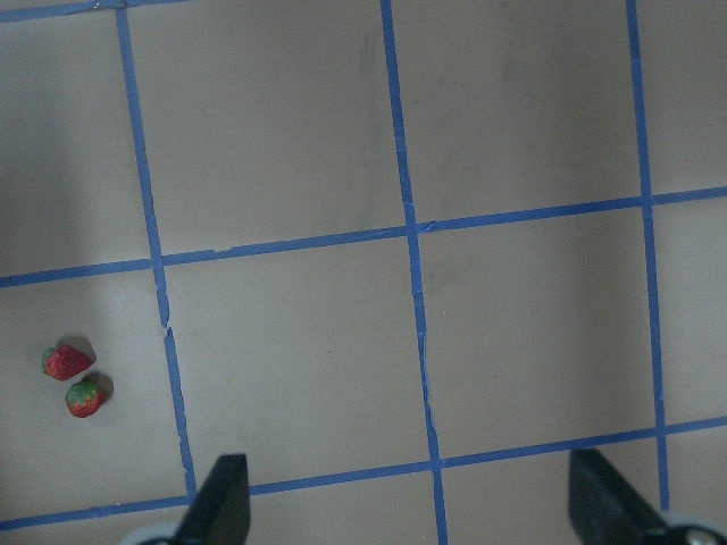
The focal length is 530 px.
- Please tell me the depth of the surface at <570, 349> as seen from the camera. Answer in a sentence.
- The surface at <570, 349> sits 52.9 cm from the camera.
- How far is the surface at <570, 349> located from the surface at <411, 485>? Answer in a sentence.
- The actual distance between the surface at <570, 349> and the surface at <411, 485> is close to 21.1 cm.
- In this picture, how far from the camera is the surface at <310, 341>? Answer in a sentence.
- Judging by eye, the surface at <310, 341> is 51.3 cm from the camera.
- Where along the depth axis is the surface at <397, 95>, counting from the camera? Answer in a sentence.
- In camera coordinates, the surface at <397, 95> has a depth of 49.6 cm.
- distance from camera to the surface at <678, 234>? Answer in a sentence.
- Looking through the camera, the surface at <678, 234> is about 52.4 cm away.
- Are the camera and the surface at <673, 371> more than 100 cm apart? Write 1 for yes and 0 for no.
- 0
- camera to the surface at <411, 485> distance pls
Answer in a sentence.
- The camera is separated from the surface at <411, 485> by 53.3 cm.
- Give an estimate of the distance between the surface at <673, 371> and the surface at <678, 234>. Answer in a sentence.
- The actual distance between the surface at <673, 371> and the surface at <678, 234> is close to 14.0 cm.
